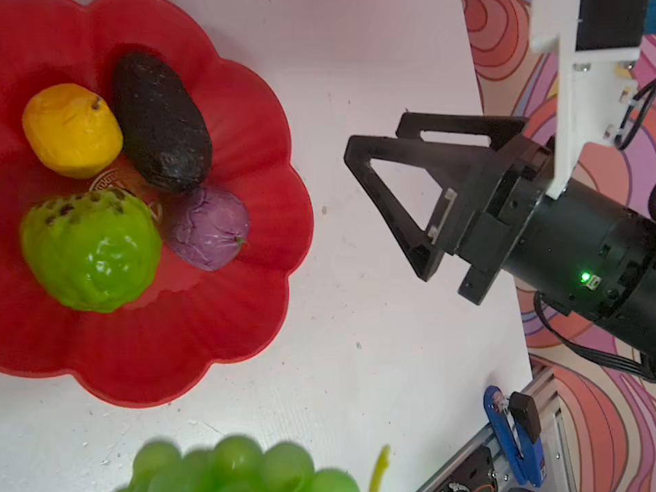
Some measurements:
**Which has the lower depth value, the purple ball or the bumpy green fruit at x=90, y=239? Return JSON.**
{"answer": "bumpy green fruit"}

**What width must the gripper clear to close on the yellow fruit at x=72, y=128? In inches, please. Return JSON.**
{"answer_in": 2.1}

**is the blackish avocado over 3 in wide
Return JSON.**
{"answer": false}

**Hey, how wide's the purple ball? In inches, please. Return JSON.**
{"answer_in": 2.2}

